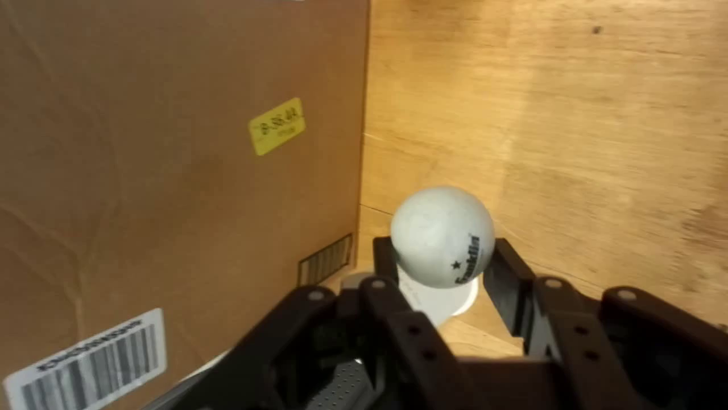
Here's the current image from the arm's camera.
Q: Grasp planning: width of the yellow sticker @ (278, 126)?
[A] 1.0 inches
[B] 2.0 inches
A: A
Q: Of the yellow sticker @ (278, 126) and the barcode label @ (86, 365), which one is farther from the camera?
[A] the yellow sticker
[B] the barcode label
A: A
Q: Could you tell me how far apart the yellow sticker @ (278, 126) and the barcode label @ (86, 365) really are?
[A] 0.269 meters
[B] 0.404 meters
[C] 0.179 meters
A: C
